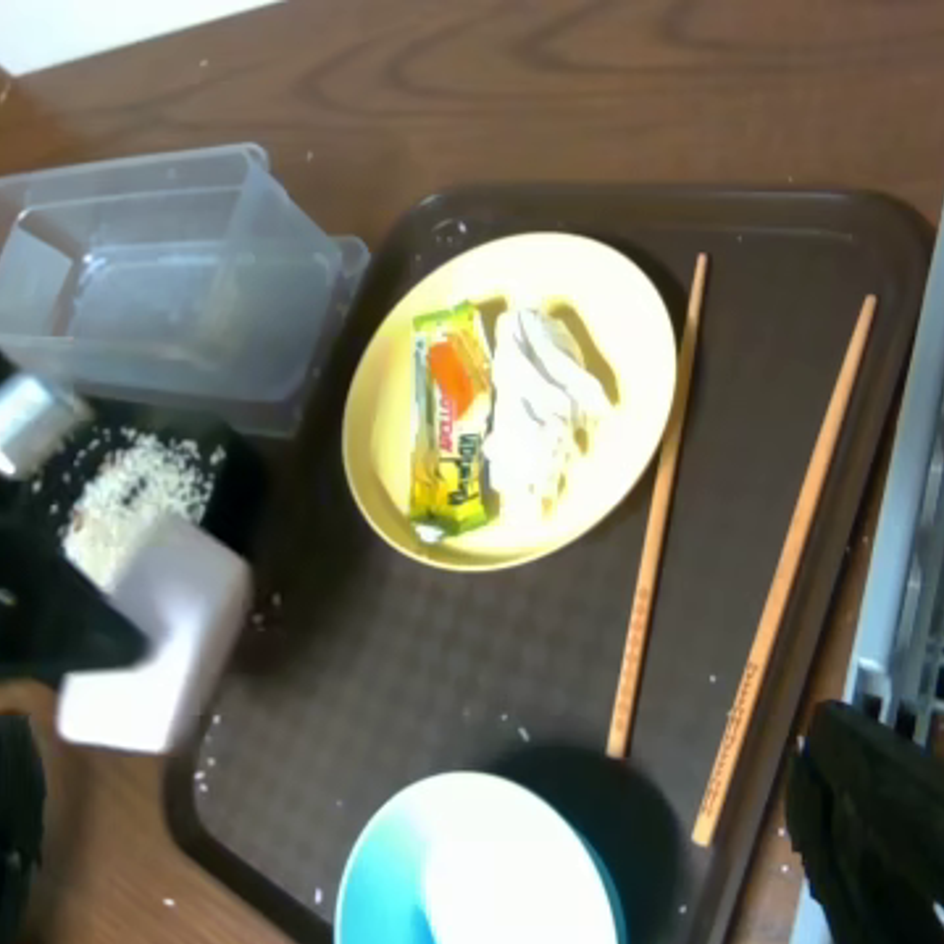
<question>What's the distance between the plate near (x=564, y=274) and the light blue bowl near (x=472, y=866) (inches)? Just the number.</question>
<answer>11.4</answer>
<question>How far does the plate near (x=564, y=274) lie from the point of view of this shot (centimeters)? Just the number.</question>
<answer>44.5</answer>
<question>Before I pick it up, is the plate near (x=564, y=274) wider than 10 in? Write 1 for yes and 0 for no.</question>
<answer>0</answer>
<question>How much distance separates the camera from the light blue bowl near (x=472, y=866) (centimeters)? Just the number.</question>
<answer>36.6</answer>
